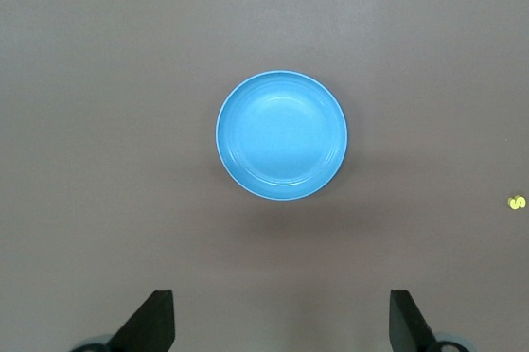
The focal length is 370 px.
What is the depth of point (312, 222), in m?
0.60
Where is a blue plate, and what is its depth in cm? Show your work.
Pixel: (280, 122)
Opposite edges: (216, 135), (346, 135)
Apparent size = 346 − 216 = 130 px
Real size ≈ 19.5 cm
Depth = focal length × real size / apparent size = 370 × 19.5 / 130 = 55.5 cm
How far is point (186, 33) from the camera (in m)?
0.54
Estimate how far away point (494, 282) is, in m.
0.62
